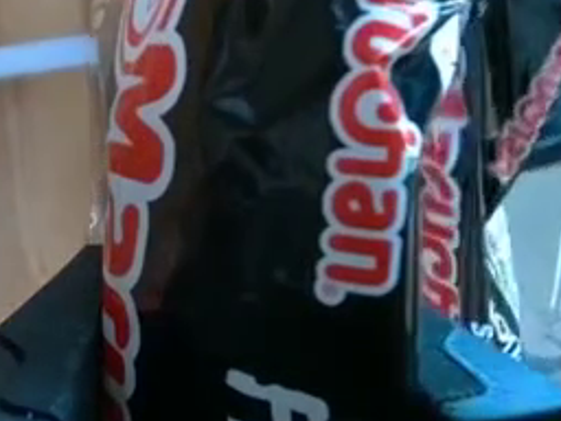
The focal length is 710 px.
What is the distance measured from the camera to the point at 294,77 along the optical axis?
0.062m

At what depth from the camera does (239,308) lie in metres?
0.065

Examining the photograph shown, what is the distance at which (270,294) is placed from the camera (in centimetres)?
6.4

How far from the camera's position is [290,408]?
0.213 feet

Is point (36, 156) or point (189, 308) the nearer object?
point (189, 308)

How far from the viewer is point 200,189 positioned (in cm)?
6.6

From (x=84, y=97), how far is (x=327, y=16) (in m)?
0.177

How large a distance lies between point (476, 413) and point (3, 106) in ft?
0.623

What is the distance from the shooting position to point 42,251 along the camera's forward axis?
0.233 metres

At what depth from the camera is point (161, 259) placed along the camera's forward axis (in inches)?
2.68

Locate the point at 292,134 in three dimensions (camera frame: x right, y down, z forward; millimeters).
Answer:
(1, -7, 63)

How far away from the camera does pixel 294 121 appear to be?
6.2 cm

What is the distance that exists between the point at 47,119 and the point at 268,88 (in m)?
0.176

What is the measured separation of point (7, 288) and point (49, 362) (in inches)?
7.11

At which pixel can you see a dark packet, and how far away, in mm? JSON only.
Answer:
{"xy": [301, 172], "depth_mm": 62}

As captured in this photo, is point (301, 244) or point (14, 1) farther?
point (14, 1)

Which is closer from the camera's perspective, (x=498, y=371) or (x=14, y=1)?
(x=498, y=371)

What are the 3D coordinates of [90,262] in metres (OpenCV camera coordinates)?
(-0.026, 0.007, 0.094)
